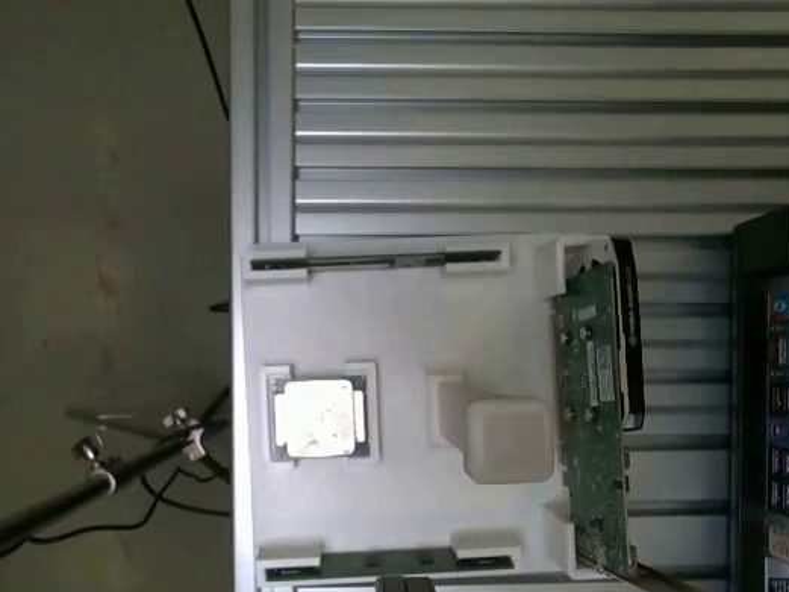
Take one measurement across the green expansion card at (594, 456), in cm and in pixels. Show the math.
True size ≈ 14.8 cm
Endpoints: (582, 272), (602, 568)
Size in the image = √((602 - 582)² + (568 - 272)²) = 297 px
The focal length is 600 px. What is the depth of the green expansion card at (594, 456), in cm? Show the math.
Depth = focal length × true size / size in the image = 600 × 14.8 / 297 = 29.9 cm
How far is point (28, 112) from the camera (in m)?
1.22
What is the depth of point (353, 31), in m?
0.35
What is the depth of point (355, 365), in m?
0.33
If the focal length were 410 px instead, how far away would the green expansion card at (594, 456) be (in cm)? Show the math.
Depth = focal length × true size / size in the image = 410 × 14.8 / 297 = 20.4 cm
